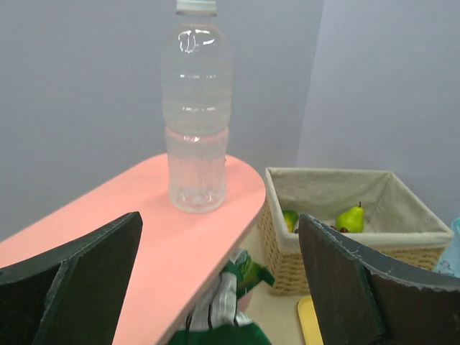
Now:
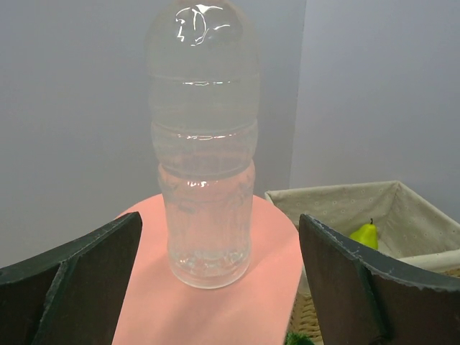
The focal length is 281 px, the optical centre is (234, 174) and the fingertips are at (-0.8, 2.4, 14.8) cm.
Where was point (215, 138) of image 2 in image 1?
[201, 110]
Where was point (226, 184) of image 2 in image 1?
[207, 141]
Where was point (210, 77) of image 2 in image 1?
[200, 73]
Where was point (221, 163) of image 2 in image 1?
[205, 126]
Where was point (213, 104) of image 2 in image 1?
[201, 89]
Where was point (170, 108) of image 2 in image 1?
[176, 91]
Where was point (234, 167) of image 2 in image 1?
[213, 130]
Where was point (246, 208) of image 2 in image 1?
[220, 159]
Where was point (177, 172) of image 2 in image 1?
[177, 131]
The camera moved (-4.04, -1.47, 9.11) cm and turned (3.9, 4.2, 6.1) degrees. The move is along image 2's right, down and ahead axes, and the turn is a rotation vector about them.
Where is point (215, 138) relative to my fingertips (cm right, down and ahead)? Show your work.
Same point in image 1: (201, 110)
Lens distortion: small
Corrected for the turn = (201, 110) rotated by (-3.9, -4.2, -6.1) degrees = (175, 134)
Shift in x = 175 − 215 = -40 px
Pixels from centre = 175 − 234 = -59 px
Depth = (focal length × move right − pixels from centre × move ahead) / shift = (281 × (-4.04) − (-59) × 9.11) / (-40) = (-1135.24 − (-537.49)) / (-40) = -597.75 / (-40) = 14.9 cm
Right of the camera = (x − centre x) × depth / focal length = (215 − 234) × 14.9 / 281 = -1.0 cm
Down from the camera = (y − centre y) × depth / focal length = (138 − 174) × 14.9 / 281 = -1.9 cm
Offset = (right, down, depth) − fingertips = (-1.0, -1.9, 14.9) − (-0.8, 2.4, 14.8) = (-0.2, -4.3, 0.1) cm
Between the fingers? no
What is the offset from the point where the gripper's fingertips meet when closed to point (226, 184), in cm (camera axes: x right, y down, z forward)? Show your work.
Same point in image 1: (207, 141)
Lens distortion: small
Corrected for the turn = (207, 141) rotated by (-3.9, -4.2, -6.1) degrees = (184, 164)
Shift in x = 184 − 226 = -42 px
Pixels from centre = 184 − 234 = -50 px
Depth = (focal length × move right − pixels from centre × move ahead) / shift = (281 × (-4.04) − (-50) × 9.11) / (-42) = (-1135.24 − (-455.5)) / (-42) = -679.74 / (-42) = 16.2 cm
Right of the camera = (x − centre x) × depth / focal length = (226 − 234) × 16.2 / 281 = -0.5 cm
Down from the camera = (y − centre y) × depth / focal length = (184 − 174) × 16.2 / 281 = 0.6 cm
Offset = (right, down, depth) − fingertips = (-0.5, 0.6, 16.2) − (-0.8, 2.4, 14.8) = (0.3, -1.8, 1.4) cm
Between the fingers? no
